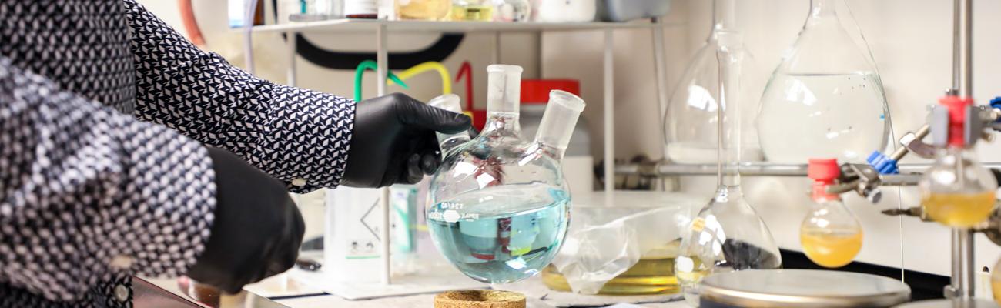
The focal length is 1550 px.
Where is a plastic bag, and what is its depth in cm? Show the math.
Pixel: (620, 235)
Endpoints: (556, 267), (696, 197)
Apparent size = √((696 − 556)² + (267 − 197)²) = 157 px
True size ≈ 17.3 cm
Depth = focal length × true size / apparent size = 1550 × 17.3 / 157 = 170.8 cm
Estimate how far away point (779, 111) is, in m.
1.64
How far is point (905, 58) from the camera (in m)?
1.67
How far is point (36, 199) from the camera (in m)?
1.15
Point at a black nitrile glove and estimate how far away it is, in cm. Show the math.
Pixel: (247, 227)
Endpoints: (239, 291), (252, 166)
Apparent size = √((252 − 239)² + (291 − 166)²) = 126 px
True size ≈ 10.1 cm
Depth = focal length × true size / apparent size = 1550 × 10.1 / 126 = 124.2 cm
